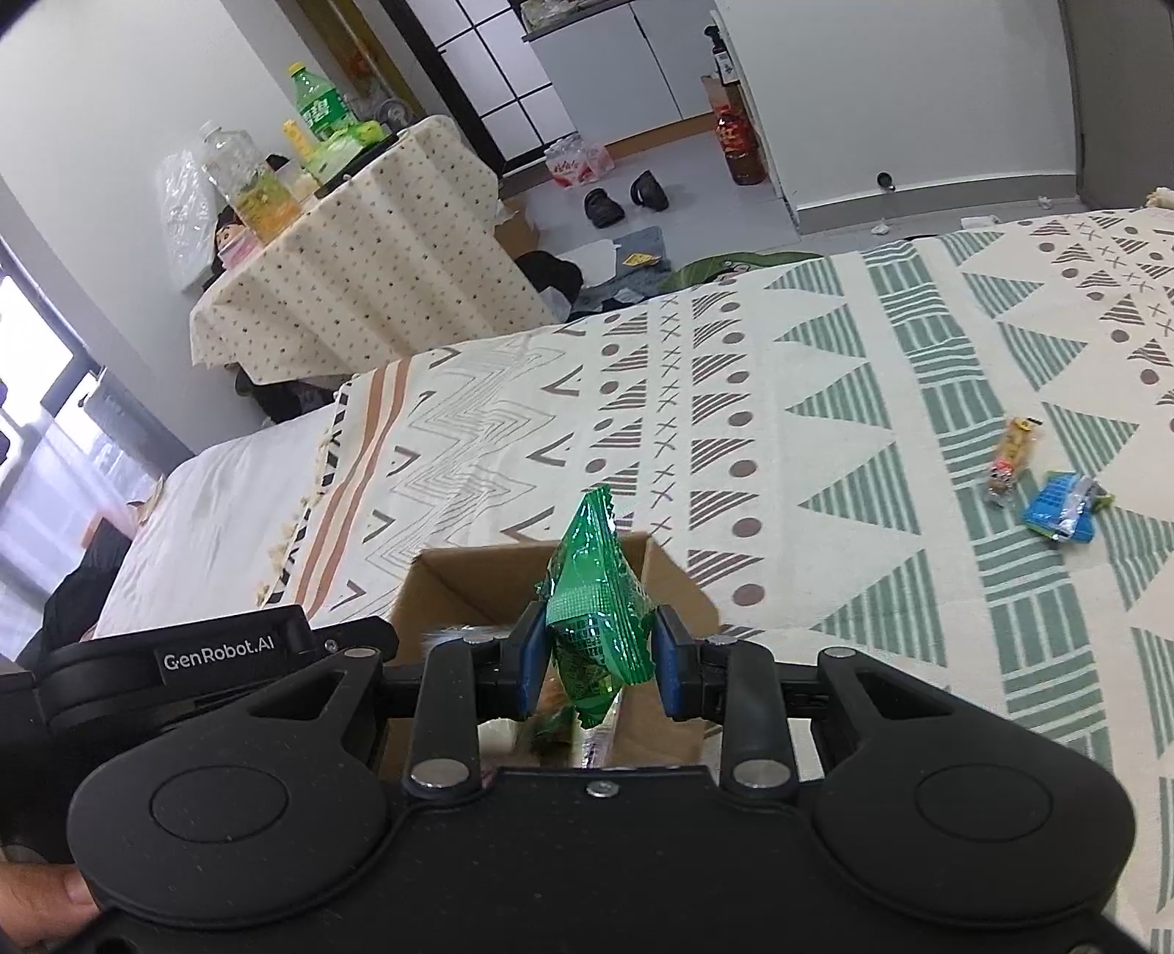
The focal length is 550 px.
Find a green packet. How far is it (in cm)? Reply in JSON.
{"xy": [596, 610], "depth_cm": 12.2}
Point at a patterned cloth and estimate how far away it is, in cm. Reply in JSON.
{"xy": [397, 266], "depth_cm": 72.0}
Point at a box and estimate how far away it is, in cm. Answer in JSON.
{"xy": [475, 584], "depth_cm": 31.0}
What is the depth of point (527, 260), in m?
1.524
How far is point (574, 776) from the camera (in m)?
0.057
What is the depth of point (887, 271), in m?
0.424
